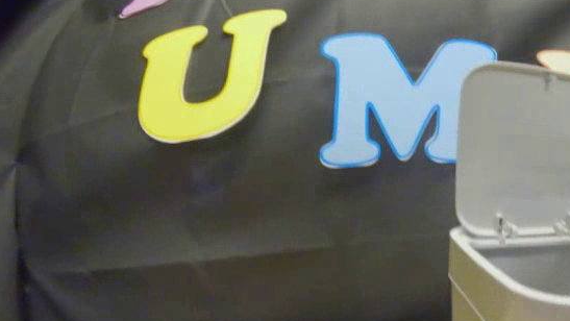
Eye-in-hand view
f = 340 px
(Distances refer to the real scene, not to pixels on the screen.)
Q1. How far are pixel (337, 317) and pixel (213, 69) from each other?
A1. ~721 mm.

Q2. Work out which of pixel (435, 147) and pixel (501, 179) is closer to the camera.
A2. Pixel (501, 179).

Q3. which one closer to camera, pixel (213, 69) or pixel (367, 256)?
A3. Pixel (367, 256).

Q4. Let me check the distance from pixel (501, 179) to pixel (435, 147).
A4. ~375 mm.

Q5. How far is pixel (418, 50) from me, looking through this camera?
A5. ~701 mm.

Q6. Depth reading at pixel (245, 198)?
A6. ~734 mm.

